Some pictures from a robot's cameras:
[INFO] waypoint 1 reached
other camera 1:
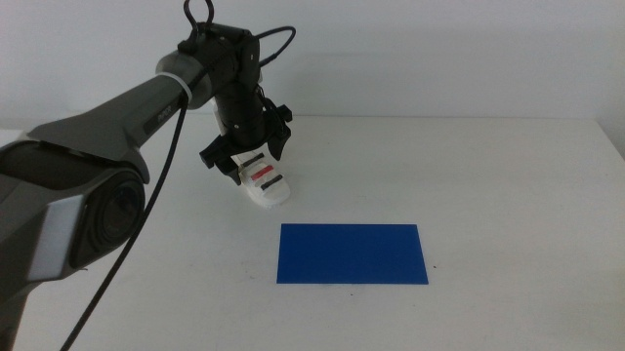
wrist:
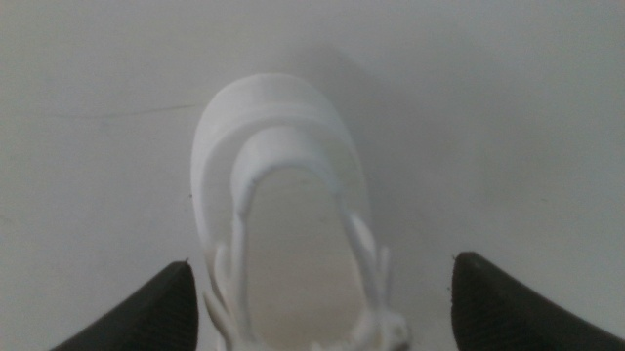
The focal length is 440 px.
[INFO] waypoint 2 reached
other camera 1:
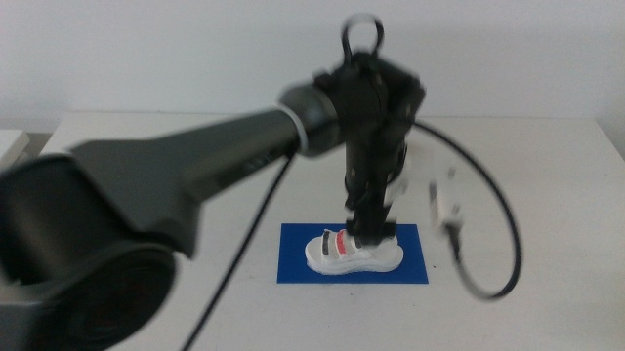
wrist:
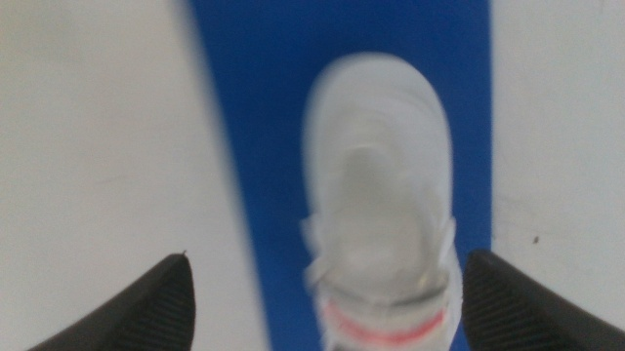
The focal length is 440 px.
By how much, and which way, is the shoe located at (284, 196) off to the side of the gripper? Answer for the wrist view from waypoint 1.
left 0.5 in

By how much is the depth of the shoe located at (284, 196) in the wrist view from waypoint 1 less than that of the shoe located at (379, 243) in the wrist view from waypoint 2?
2.7 in

